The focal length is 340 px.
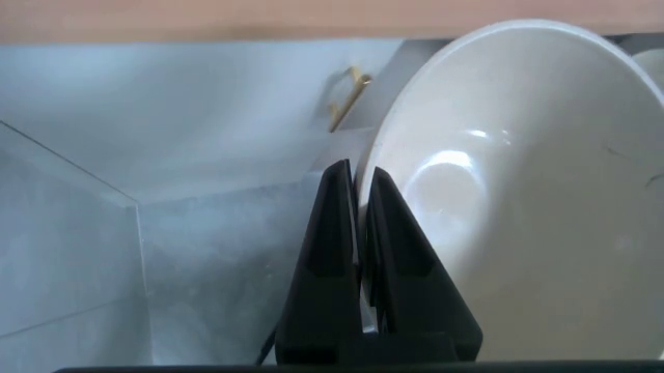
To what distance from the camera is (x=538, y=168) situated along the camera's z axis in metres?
0.17

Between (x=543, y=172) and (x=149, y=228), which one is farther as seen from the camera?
(x=149, y=228)

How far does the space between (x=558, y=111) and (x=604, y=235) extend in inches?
2.50

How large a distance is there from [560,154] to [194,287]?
0.91 m

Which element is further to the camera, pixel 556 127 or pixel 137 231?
pixel 137 231

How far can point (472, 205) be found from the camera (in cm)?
18.1

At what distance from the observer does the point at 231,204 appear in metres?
0.93

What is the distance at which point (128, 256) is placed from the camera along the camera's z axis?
780mm

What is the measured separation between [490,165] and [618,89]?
0.198ft

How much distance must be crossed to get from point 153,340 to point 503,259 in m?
0.93

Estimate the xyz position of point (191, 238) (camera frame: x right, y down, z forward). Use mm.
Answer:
(-371, 125, 895)

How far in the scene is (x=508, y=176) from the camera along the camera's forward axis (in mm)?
180

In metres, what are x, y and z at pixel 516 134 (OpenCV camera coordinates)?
(0.094, -0.029, 0.172)

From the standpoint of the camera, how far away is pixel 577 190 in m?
0.17

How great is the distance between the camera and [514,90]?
6.15 inches

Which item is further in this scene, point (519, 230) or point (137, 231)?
point (137, 231)

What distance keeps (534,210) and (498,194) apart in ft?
0.07

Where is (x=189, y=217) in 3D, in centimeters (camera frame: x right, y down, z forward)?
(-37.8, 6.7, 89.7)

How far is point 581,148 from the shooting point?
6.42 inches

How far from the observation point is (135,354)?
30.53 inches

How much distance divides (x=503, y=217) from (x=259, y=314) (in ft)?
2.86
